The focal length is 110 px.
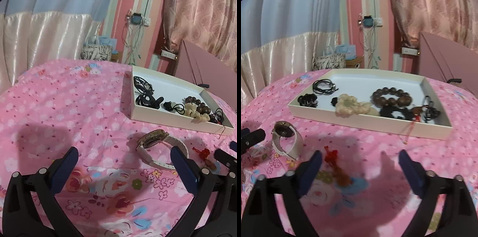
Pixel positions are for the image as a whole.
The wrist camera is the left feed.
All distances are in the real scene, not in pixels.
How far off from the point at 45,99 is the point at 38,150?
115mm

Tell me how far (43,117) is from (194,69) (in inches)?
48.28

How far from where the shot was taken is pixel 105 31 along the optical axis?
833 millimetres

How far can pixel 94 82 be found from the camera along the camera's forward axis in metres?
0.285

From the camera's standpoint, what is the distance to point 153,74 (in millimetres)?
365

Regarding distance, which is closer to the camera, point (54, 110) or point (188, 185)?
point (188, 185)

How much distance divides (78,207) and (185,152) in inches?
6.39

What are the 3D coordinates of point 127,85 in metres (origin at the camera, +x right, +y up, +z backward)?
(0.023, 0.094, -0.307)

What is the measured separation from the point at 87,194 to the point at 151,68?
1.179 metres

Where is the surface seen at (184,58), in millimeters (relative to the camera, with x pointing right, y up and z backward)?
(621, 568, -819)

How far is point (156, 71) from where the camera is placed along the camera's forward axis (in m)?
0.357

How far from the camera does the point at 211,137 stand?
0.205m

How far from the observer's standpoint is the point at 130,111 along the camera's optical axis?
0.213 meters

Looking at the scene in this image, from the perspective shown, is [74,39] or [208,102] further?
[74,39]

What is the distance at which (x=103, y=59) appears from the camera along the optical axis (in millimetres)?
658

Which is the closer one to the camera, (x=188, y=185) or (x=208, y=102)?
(x=188, y=185)

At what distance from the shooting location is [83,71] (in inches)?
12.15
